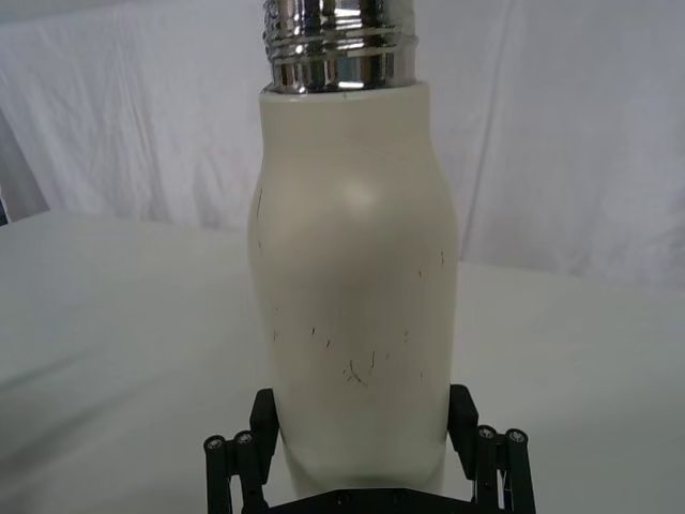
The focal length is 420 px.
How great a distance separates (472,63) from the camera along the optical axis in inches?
17.02

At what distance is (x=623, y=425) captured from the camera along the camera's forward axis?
0.255 metres

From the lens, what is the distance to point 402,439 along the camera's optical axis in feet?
0.454

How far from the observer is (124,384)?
12.71 inches

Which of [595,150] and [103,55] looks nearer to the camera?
[595,150]

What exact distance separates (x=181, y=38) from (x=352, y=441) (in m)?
0.614

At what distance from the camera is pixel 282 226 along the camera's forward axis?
110mm

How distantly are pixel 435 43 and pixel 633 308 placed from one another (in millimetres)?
322

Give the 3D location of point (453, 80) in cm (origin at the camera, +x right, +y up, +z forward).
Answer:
(11.4, 19.4, 44.4)

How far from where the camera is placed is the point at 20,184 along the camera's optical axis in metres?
0.865

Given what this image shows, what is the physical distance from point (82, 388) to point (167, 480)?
131mm

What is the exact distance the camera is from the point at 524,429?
0.258m

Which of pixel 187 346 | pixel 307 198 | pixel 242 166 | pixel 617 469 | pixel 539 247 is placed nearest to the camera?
pixel 307 198

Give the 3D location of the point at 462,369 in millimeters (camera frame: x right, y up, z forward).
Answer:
(87, -79, 314)

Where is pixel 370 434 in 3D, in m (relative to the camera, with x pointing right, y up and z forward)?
(0.008, -0.055, 0.135)

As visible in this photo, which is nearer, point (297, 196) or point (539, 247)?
point (297, 196)

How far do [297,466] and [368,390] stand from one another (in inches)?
1.87

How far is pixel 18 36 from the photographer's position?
0.696 meters

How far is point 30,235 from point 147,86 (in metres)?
0.299

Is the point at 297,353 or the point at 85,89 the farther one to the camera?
the point at 85,89

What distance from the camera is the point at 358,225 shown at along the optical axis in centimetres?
10.4

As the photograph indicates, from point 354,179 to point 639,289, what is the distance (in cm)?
40.4

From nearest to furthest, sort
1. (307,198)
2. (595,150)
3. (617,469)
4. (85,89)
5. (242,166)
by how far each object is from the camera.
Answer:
(307,198) → (617,469) → (595,150) → (242,166) → (85,89)
